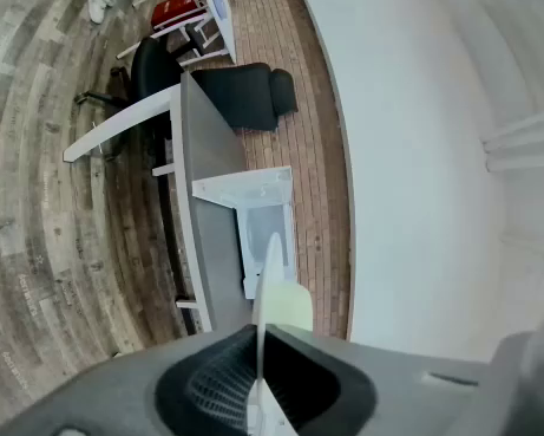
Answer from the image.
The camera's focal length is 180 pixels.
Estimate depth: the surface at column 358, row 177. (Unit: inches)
Around 42.8 inches.
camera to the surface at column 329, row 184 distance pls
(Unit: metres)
It's 1.228 metres away.
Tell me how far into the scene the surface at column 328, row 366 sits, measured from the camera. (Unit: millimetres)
55 millimetres from the camera.
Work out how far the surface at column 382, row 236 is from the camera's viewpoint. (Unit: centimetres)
The camera is 109.1 centimetres from the surface at column 382, row 236.
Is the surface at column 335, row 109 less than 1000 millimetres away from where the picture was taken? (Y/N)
N
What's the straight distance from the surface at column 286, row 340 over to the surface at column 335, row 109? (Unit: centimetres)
Best guess: 148.6 centimetres.
